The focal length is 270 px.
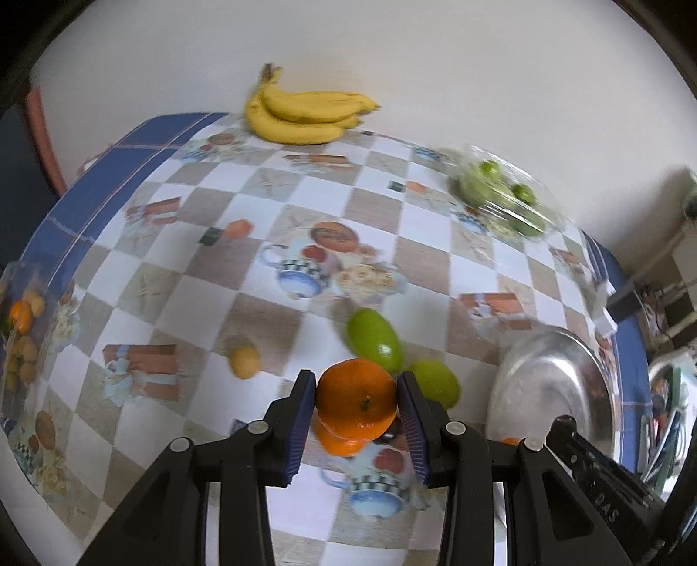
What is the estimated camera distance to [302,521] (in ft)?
0.495

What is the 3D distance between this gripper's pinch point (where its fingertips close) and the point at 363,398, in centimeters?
2.4

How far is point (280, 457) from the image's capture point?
0.219 feet

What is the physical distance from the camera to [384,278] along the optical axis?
262 millimetres

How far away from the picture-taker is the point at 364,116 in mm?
396

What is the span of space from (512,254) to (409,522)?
1.124 ft

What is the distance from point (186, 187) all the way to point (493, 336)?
1.372 feet

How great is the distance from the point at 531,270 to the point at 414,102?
337mm

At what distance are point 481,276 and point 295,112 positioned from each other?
1.151 feet

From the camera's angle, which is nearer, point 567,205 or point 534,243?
point 534,243

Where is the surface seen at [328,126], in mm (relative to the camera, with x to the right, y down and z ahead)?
(-38, -280, 346)

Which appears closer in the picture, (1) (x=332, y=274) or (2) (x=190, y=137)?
(1) (x=332, y=274)

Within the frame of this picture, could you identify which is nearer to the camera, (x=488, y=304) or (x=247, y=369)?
(x=247, y=369)

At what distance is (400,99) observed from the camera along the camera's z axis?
35.4 centimetres

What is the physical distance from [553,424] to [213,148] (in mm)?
546

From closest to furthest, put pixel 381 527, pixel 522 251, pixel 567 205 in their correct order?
pixel 381 527 → pixel 522 251 → pixel 567 205

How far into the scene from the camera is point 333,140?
1.248ft

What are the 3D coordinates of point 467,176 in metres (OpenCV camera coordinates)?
(0.166, -0.188, 0.329)

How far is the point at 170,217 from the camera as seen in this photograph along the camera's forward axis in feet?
0.843

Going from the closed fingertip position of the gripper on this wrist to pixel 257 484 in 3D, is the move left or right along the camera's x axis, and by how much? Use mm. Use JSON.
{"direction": "left", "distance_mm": 23}

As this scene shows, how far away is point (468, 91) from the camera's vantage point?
30.8 cm

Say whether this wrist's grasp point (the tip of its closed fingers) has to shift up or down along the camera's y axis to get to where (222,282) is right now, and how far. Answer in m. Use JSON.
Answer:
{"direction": "up", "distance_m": 0.057}

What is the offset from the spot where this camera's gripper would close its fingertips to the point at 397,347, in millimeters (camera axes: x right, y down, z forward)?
(34, -3, 73)

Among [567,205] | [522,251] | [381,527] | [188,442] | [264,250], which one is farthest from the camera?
[567,205]

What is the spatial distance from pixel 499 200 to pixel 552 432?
0.304m

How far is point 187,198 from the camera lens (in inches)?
10.74

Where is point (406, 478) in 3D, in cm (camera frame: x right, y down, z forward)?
(4.2, 13.7, 17.9)
